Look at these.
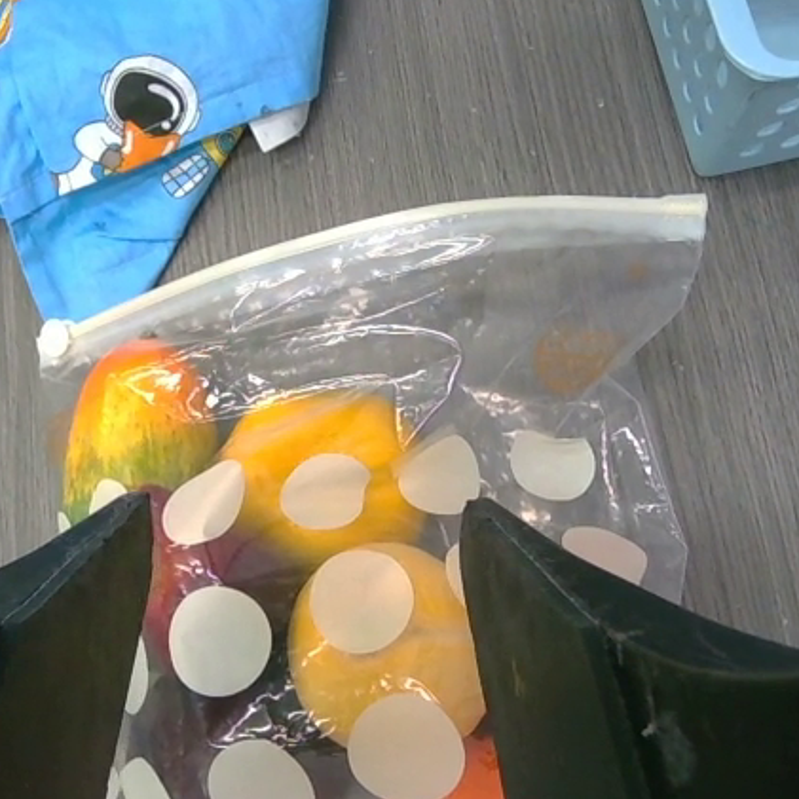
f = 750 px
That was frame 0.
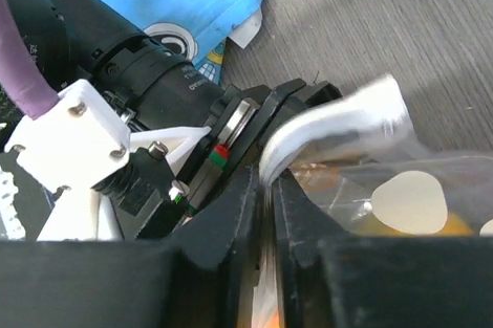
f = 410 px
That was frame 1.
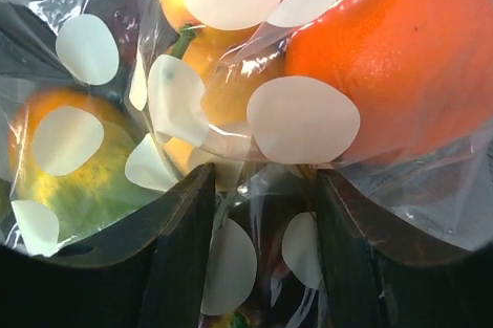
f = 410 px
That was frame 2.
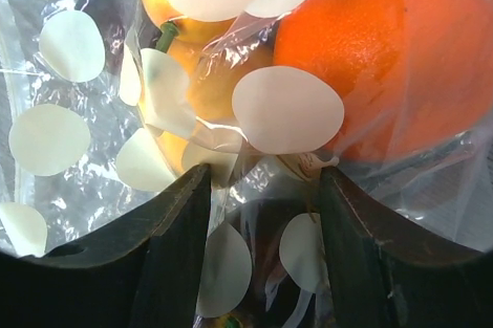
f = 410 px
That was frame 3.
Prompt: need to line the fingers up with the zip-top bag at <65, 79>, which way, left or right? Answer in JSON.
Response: {"result": "left"}

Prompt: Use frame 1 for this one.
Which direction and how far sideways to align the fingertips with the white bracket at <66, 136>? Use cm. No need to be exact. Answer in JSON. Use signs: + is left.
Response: {"left_cm": 5}

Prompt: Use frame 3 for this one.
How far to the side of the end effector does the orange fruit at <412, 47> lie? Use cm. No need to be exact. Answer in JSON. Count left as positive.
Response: {"left_cm": -4}

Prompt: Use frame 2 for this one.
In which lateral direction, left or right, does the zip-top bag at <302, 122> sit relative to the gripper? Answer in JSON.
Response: {"result": "right"}

